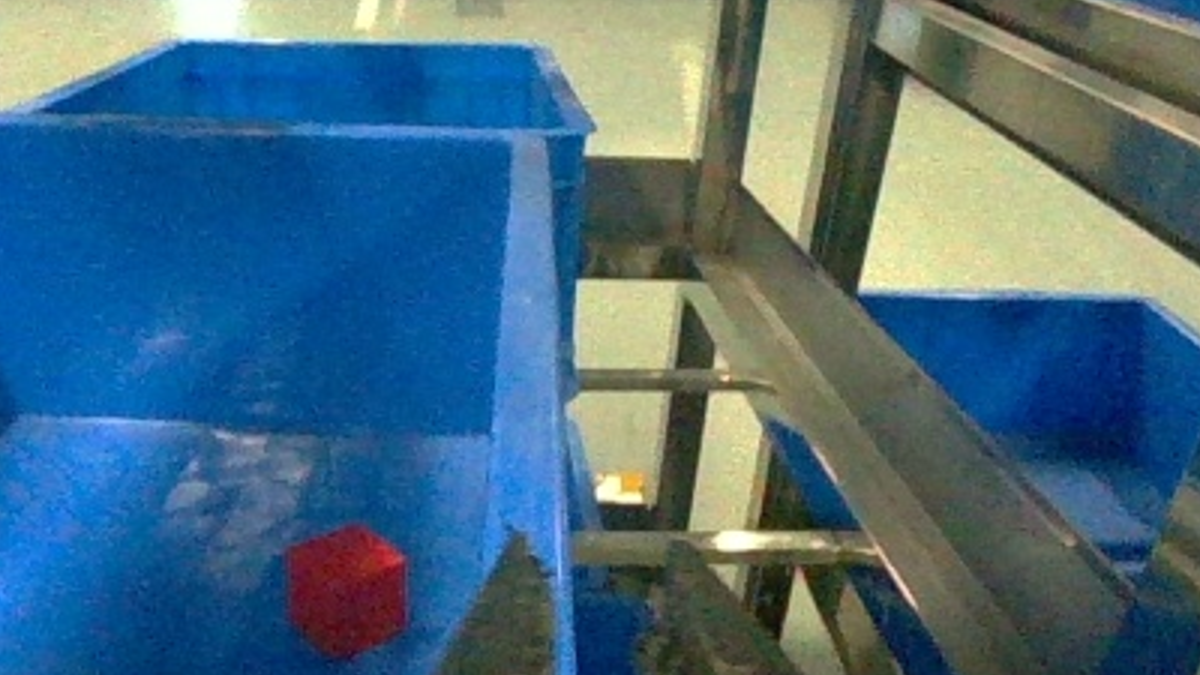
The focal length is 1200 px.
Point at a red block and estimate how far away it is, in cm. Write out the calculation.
Pixel: (349, 607)
Endpoints: (344, 529), (351, 655)
Size in the image = sqrt((351 - 344)^2 + (655 - 529)^2) = 126 px
Real size ≈ 5.0 cm
Depth = focal length * real size / size in the image = 1200 * 5.0 / 126 = 47.6 cm
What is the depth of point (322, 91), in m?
1.054
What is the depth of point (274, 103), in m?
1.054
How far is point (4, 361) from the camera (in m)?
0.661
